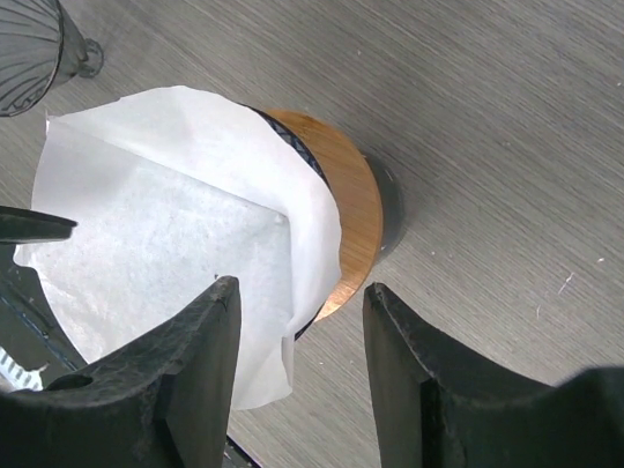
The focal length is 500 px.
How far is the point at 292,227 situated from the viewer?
0.139 metres

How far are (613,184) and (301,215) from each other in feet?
0.841

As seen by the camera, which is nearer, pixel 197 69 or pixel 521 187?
pixel 521 187

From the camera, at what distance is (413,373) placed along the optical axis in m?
0.079

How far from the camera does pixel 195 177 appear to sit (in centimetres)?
14.9

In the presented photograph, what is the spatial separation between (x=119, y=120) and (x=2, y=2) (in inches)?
12.19

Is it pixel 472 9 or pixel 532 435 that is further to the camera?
pixel 472 9

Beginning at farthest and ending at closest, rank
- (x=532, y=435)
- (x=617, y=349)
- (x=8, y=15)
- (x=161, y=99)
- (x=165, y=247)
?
(x=8, y=15)
(x=617, y=349)
(x=165, y=247)
(x=161, y=99)
(x=532, y=435)

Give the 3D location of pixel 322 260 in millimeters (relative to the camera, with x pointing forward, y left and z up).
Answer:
(137, -3, -7)

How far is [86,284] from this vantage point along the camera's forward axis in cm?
16.9

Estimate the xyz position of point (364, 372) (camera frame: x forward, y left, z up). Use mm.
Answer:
(373, -39, -103)

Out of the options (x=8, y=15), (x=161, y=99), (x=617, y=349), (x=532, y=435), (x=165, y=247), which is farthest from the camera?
(x=8, y=15)

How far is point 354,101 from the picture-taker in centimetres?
35.2

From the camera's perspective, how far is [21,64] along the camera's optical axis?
0.385 meters

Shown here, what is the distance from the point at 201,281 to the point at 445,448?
0.360 feet

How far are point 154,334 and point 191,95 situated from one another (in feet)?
0.228

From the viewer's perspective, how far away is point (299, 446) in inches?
15.65

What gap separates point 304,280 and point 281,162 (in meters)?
0.033

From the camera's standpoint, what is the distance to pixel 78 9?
41.7cm

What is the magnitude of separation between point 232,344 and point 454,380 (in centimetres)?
7.1

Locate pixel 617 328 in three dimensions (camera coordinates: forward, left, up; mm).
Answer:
(316, -194, -60)

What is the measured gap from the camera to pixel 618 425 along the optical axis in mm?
33

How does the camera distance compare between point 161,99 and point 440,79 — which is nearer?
point 161,99
